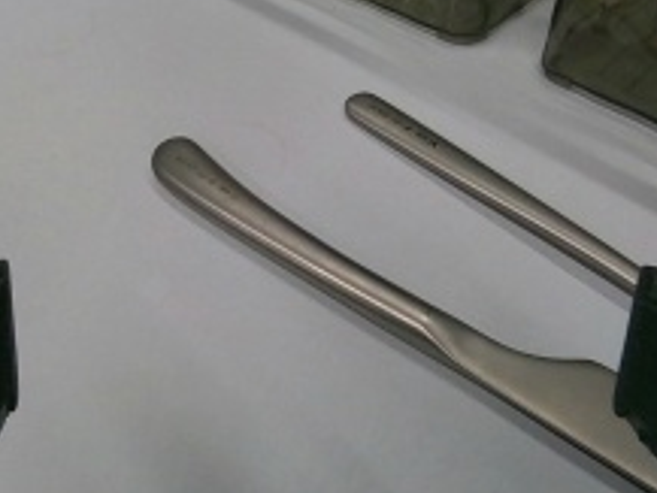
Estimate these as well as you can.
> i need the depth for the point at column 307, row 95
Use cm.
22.9 centimetres
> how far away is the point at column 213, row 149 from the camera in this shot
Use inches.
8.4 inches
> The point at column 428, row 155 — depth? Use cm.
20.5 centimetres
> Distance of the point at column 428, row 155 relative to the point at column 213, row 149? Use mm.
69 millimetres
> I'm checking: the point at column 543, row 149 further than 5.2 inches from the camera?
yes
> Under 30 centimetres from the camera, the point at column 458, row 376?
yes
